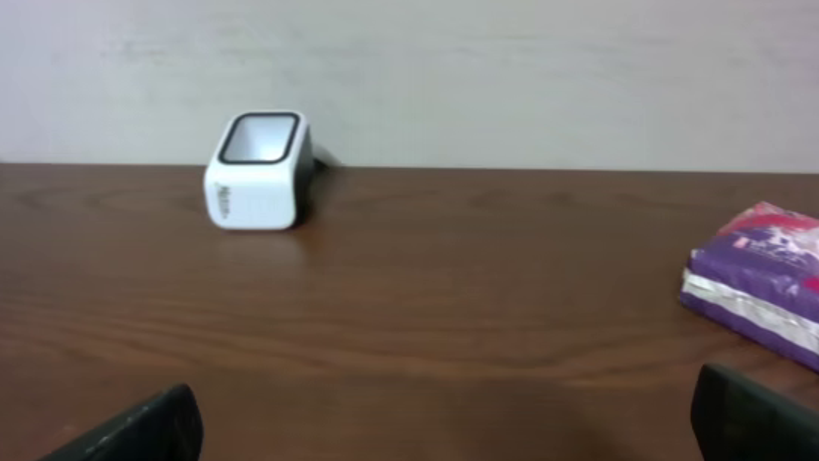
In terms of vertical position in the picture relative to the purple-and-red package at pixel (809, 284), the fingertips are further down.
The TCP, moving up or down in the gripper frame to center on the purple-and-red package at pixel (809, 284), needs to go 0.084 m down.
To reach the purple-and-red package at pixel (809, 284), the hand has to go right.
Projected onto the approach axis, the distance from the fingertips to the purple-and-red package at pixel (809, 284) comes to 0.201 m.
